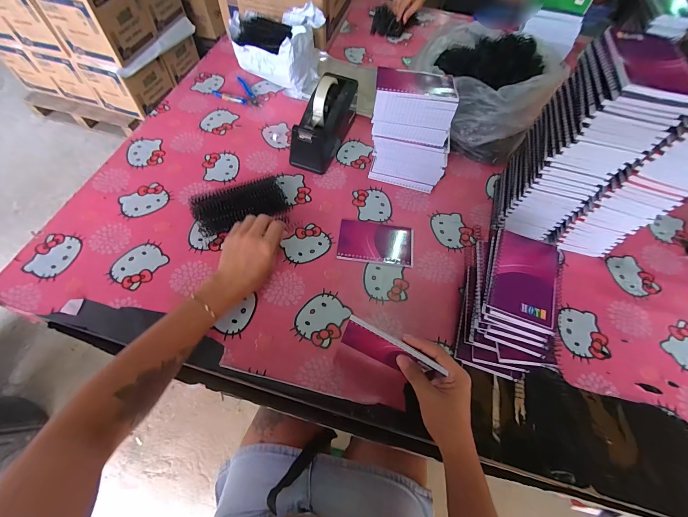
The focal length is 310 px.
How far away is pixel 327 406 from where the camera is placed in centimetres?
42.3

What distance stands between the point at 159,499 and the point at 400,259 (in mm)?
1233

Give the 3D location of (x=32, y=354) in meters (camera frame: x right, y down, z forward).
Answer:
(-1.278, 0.392, 1.255)

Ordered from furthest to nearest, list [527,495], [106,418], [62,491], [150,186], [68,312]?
[527,495] > [150,186] > [68,312] > [106,418] > [62,491]

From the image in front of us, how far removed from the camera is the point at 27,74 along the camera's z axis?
1891 mm

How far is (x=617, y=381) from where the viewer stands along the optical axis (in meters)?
0.454

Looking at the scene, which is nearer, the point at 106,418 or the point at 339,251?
the point at 106,418

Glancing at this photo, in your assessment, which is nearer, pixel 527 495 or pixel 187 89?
pixel 187 89

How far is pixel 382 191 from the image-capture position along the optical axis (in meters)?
0.613

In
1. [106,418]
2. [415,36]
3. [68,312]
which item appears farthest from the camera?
[415,36]

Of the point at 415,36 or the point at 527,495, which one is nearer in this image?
the point at 415,36

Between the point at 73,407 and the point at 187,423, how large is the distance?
3.446 ft

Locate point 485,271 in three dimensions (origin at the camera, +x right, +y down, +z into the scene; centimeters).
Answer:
(20.5, 1.9, 44.3)

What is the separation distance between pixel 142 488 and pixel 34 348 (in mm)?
738

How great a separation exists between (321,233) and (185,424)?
42.45 inches

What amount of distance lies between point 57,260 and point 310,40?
671mm

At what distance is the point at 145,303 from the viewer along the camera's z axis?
47.4cm

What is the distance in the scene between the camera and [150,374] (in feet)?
1.157

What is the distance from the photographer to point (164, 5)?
1.793m

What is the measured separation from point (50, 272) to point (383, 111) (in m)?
0.605

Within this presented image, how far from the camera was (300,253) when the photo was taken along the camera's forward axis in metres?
0.534

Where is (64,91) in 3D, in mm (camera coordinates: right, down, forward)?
(-1777, -1065, 1942)

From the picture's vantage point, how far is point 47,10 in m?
1.471
